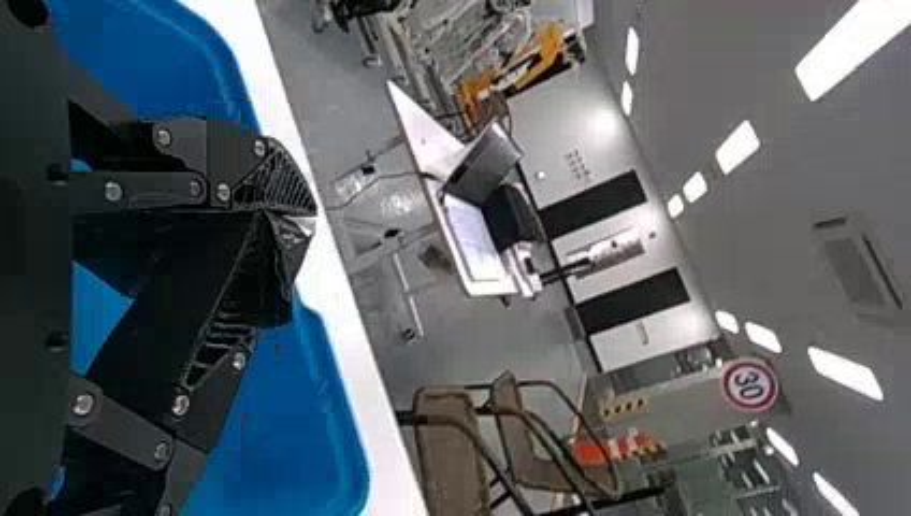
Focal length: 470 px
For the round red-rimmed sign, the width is 0.49 meters.
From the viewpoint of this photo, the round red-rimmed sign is 4.24 meters away.
